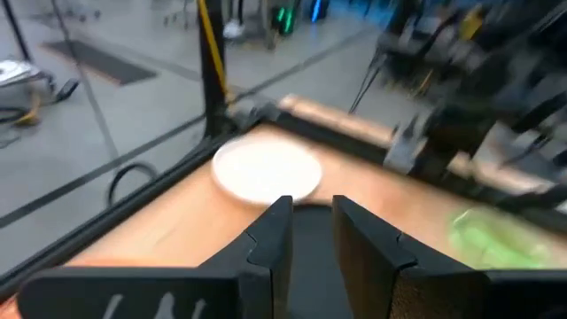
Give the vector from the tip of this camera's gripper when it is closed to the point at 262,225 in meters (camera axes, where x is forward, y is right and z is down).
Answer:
(-0.032, -0.016, -0.002)

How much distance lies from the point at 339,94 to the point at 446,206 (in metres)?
2.848

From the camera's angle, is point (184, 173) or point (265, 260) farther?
point (184, 173)

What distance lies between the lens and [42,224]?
138.7 cm

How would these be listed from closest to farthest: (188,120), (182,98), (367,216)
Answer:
(367,216) → (188,120) → (182,98)

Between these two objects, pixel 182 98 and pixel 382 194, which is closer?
pixel 382 194

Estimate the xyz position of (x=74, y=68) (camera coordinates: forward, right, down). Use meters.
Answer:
(2.851, -2.117, -0.943)

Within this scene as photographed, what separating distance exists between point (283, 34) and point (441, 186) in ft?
16.341

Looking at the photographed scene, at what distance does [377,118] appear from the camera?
2.804 metres

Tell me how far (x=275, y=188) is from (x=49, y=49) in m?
3.953

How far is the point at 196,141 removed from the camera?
2.118 meters

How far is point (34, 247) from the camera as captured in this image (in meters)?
1.282

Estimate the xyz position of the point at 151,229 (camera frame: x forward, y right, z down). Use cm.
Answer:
(37.8, -17.7, 8.9)

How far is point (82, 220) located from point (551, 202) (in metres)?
1.767

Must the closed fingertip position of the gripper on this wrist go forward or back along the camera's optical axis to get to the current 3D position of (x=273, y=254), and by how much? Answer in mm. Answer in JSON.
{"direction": "back", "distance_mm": 47}

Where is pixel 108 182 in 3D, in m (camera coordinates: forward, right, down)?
(1.669, -1.038, 0.119)

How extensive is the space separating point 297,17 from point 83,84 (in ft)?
13.516

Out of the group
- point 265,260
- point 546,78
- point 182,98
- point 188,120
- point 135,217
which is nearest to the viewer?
point 265,260

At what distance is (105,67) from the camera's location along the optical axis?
2951 millimetres

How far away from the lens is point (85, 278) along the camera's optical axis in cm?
3.4

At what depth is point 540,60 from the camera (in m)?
0.277

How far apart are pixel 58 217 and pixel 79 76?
1887 mm

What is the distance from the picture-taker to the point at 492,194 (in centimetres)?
51.2

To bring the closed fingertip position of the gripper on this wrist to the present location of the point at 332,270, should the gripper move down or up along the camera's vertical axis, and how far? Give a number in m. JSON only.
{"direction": "down", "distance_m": 0.116}

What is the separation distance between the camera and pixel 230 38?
165.46 inches

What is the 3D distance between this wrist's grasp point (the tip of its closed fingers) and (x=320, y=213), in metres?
0.321

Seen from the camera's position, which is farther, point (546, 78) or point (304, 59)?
point (304, 59)
